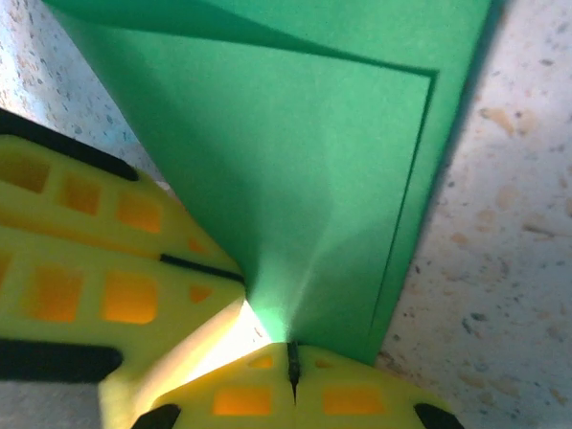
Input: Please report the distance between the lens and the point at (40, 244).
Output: Around 6.1 cm
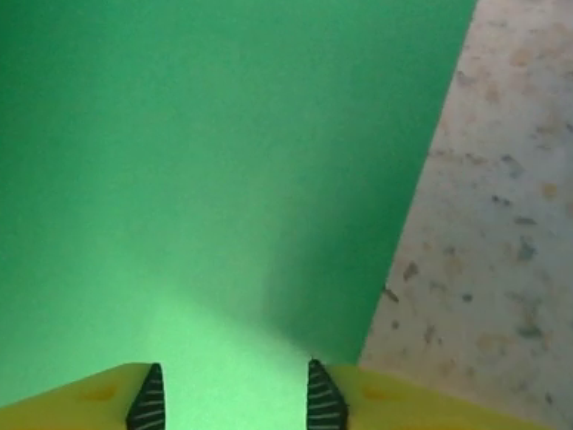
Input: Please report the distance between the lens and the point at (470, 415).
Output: Around 7.5 cm
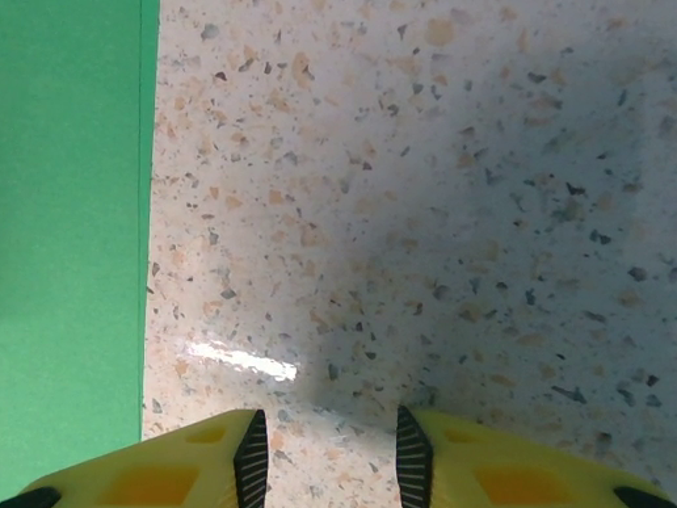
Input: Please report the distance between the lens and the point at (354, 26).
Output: Around 8.5 cm
